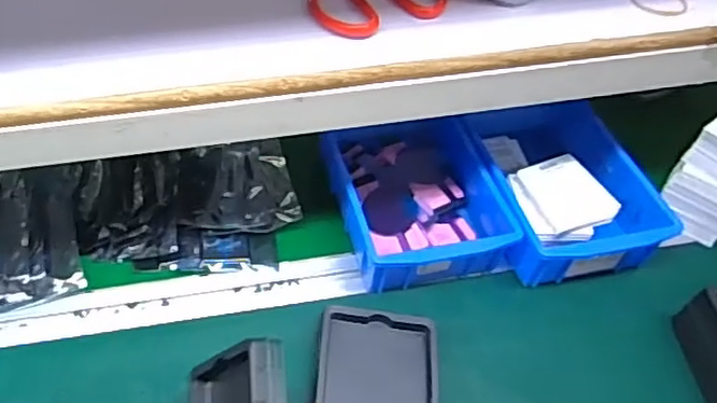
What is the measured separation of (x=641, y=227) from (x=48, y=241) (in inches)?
20.67

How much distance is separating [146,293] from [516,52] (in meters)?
0.365

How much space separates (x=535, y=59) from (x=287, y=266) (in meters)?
0.278

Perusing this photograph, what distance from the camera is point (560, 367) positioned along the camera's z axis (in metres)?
0.590

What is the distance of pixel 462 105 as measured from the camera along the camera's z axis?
1.675 feet

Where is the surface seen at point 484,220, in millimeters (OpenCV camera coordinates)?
(114, 16, 654)

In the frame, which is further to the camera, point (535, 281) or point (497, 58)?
point (535, 281)

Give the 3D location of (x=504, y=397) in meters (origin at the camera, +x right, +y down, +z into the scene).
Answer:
(0.110, 0.150, 0.563)

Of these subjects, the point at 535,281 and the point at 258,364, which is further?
the point at 535,281

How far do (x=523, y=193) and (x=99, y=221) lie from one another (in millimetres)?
385

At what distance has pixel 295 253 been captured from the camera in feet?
2.231

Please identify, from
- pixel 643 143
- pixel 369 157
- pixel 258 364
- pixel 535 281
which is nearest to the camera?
pixel 258 364

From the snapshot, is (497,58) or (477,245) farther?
(477,245)

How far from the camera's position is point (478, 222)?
657 millimetres

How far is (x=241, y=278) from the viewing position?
0.603m

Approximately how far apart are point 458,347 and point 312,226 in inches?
7.32

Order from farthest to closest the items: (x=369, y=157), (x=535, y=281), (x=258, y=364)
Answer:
(x=369, y=157), (x=535, y=281), (x=258, y=364)

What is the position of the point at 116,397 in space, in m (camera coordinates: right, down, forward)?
(-0.191, 0.155, 0.524)

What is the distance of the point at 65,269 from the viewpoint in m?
0.562

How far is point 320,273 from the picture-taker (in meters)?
0.623

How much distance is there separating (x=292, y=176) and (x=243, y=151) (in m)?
0.056

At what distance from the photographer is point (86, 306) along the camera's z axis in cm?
57.0

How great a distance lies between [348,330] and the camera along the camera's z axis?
0.562 meters
